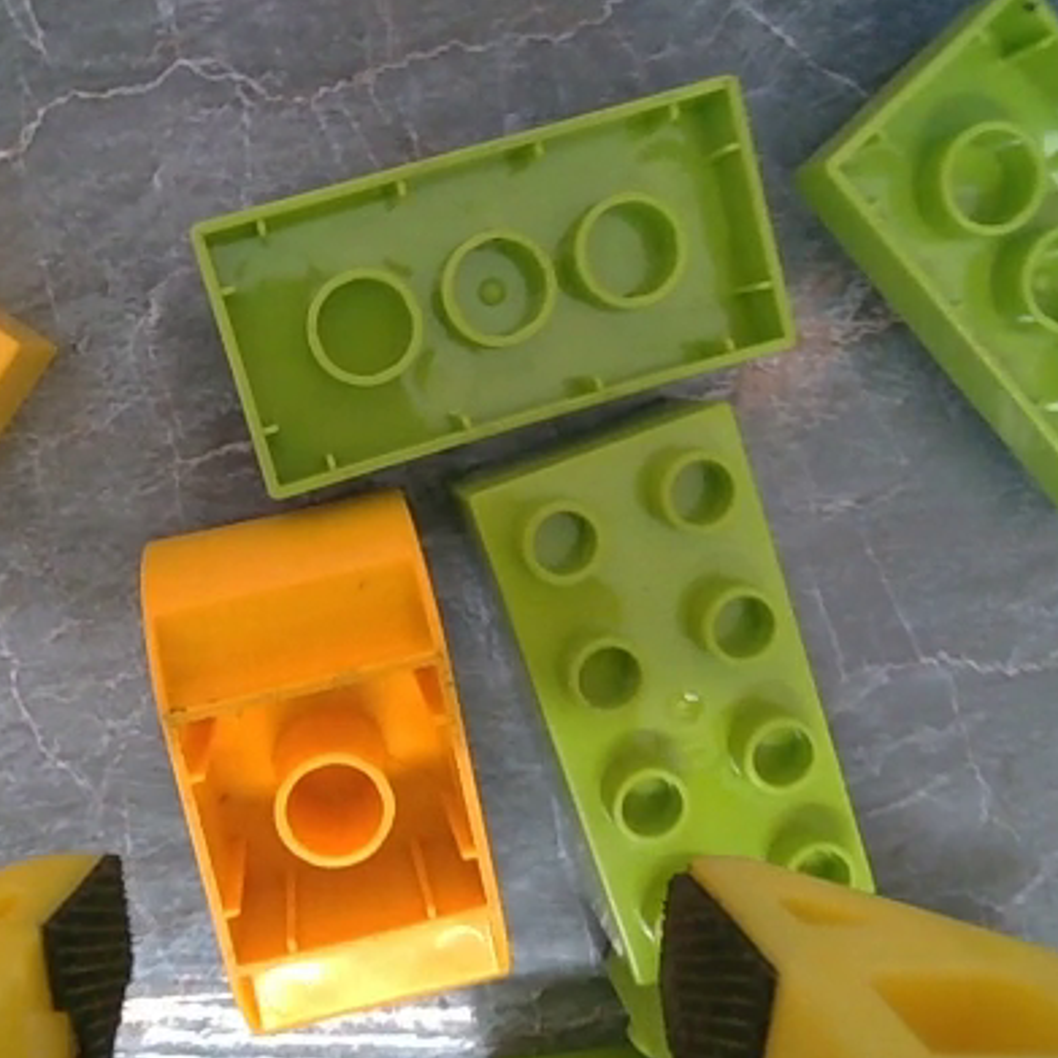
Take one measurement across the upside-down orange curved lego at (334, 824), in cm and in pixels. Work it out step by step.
True size ≈ 5.9 cm
Edges: (267, 517), (374, 1006)
Apparent size = √((374 - 267)² + (1006 - 517)²) = 501 px
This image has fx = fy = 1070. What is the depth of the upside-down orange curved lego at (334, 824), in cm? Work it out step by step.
Depth = focal length · true size / apparent size = 1070 · 5.9 / 501 = 12.6 cm
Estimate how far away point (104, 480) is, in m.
0.132
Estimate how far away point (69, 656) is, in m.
0.135
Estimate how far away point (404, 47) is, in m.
0.129
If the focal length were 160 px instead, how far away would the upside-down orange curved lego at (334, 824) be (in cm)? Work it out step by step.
Depth = focal length · true size / apparent size = 160 · 5.9 / 501 = 1.9 cm
